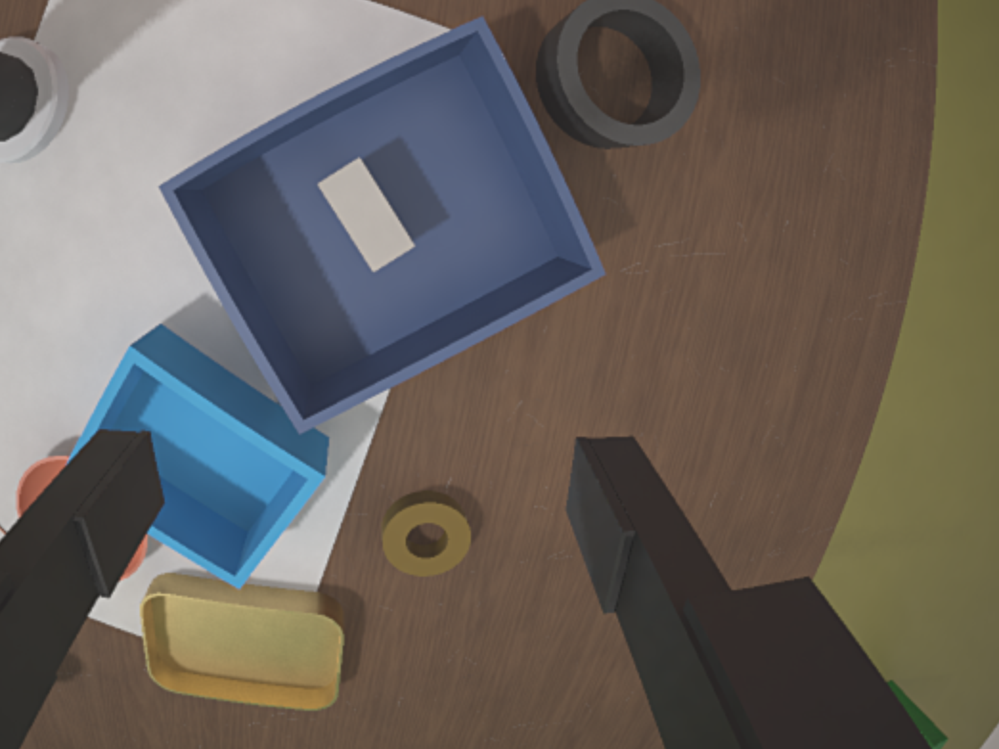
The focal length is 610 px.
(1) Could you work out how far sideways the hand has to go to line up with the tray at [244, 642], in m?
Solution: 0.13 to the left
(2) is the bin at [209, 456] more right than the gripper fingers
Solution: no
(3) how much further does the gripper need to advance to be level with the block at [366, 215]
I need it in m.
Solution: 0.26
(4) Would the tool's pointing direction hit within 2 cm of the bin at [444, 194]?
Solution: no
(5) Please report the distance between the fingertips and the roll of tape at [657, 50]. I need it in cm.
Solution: 38
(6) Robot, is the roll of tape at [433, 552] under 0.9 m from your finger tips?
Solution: yes
